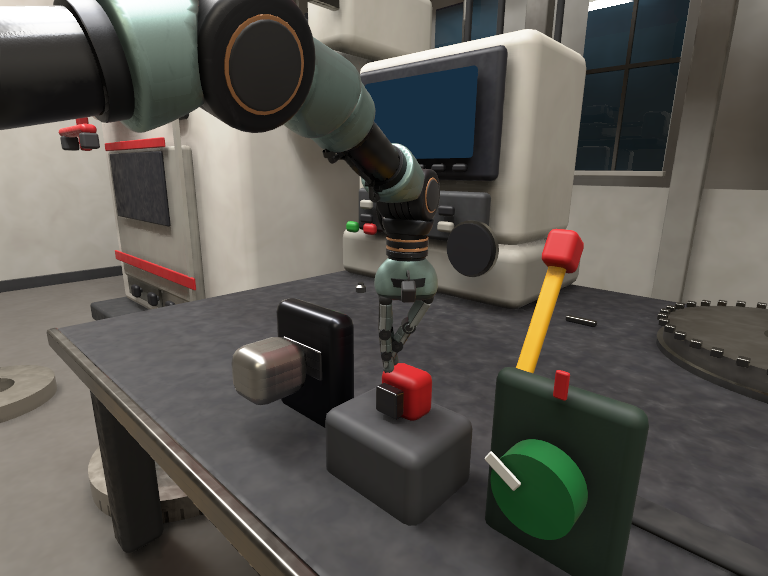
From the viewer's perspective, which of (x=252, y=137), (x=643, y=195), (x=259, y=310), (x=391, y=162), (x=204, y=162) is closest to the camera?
(x=391, y=162)

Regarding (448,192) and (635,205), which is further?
(635,205)

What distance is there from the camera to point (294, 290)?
186.9cm

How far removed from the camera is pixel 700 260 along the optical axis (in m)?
4.053

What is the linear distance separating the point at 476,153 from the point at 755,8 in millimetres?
4523

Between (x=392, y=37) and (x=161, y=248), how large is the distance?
6.712ft

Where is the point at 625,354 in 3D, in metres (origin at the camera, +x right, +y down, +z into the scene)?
(0.677, 0.186, 1.241)

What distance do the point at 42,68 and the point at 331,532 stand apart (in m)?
0.605

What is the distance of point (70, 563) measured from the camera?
151.4cm

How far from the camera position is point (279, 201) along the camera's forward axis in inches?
98.88

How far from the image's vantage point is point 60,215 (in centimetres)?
546.2

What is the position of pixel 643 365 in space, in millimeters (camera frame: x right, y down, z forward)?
(686, 205, 1170)

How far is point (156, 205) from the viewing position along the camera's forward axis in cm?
292.2

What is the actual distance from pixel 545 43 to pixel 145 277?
122.39 inches

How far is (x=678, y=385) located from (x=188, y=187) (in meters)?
2.613

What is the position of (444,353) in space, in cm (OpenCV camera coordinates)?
(16.9, 18.2, 123.3)

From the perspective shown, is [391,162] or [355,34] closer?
[391,162]

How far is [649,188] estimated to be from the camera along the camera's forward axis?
4.224 m

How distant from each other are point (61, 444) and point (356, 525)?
87.34 inches

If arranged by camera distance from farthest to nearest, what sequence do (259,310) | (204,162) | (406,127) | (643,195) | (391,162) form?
1. (643,195)
2. (204,162)
3. (406,127)
4. (259,310)
5. (391,162)

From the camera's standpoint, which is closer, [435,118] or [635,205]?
[435,118]

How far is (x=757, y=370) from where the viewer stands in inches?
39.37

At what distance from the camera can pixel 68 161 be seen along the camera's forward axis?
5.424 metres
